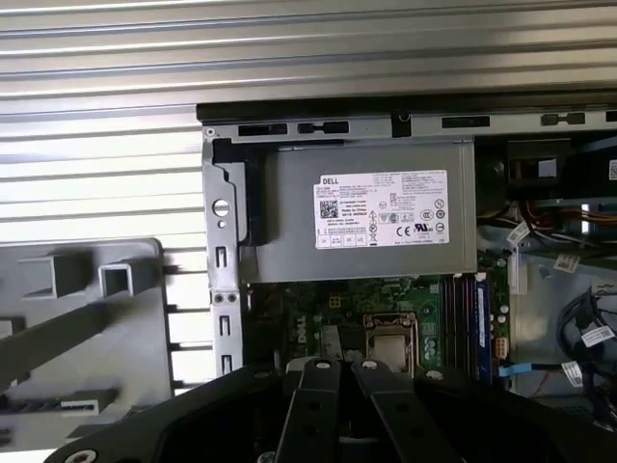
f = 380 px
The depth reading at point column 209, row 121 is 8.2 inches.
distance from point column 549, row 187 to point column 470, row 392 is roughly 10.1 inches
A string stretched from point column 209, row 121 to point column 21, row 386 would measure 14.2 inches.
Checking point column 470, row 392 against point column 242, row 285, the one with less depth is point column 470, row 392.
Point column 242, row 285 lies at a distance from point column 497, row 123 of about 6.6 inches.
